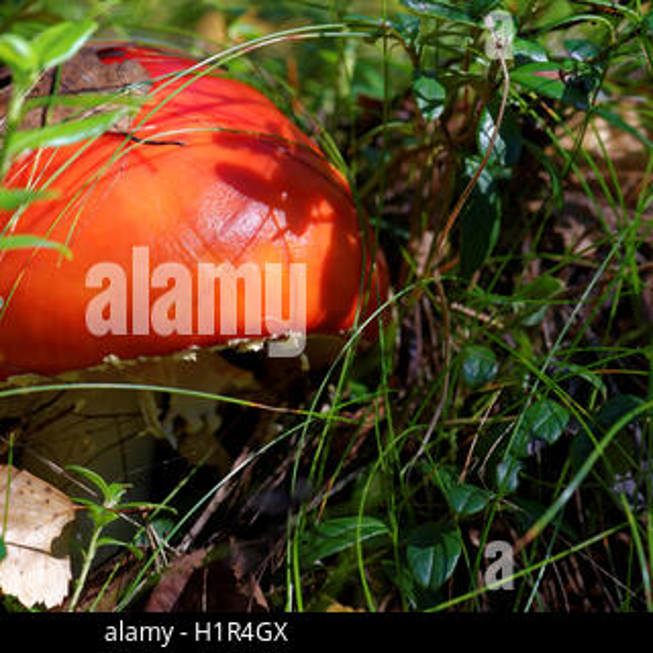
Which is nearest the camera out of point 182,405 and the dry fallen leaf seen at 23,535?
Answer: The dry fallen leaf seen at 23,535, I think.
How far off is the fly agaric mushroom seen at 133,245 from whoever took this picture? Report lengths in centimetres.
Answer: Depth: 25.7 cm.
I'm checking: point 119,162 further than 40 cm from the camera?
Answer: No
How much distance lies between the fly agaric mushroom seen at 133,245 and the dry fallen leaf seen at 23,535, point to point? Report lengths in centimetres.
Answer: Best guess: 6.4 cm.
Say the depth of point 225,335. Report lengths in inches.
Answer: 10.2 in from the camera.
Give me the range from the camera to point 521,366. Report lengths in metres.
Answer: It's about 0.296 m away.
